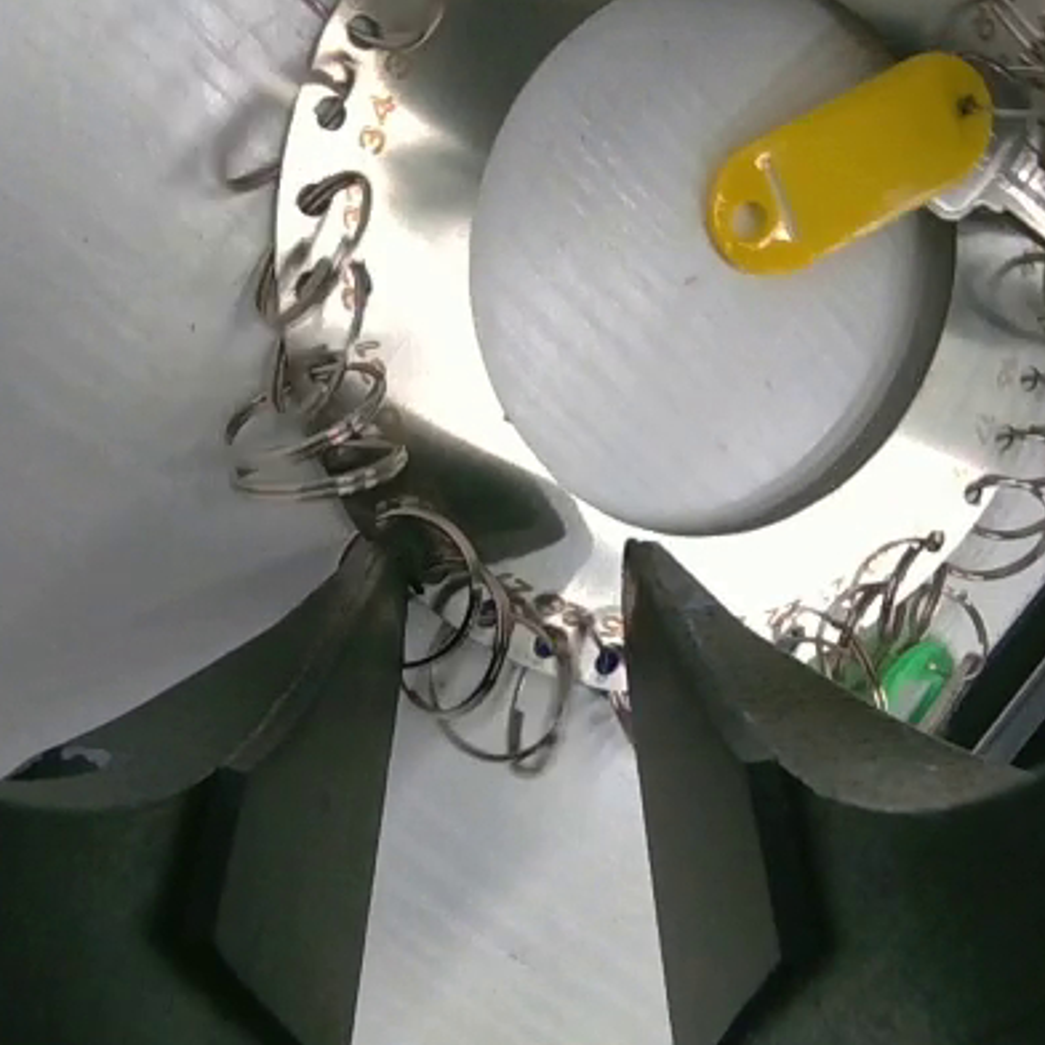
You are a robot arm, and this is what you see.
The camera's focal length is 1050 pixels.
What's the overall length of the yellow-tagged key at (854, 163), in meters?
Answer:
Roughly 0.051m at its longest.
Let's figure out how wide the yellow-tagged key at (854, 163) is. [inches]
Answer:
0.8in, roughly.
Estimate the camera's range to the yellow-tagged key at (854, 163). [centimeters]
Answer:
I'd say 16.1cm.
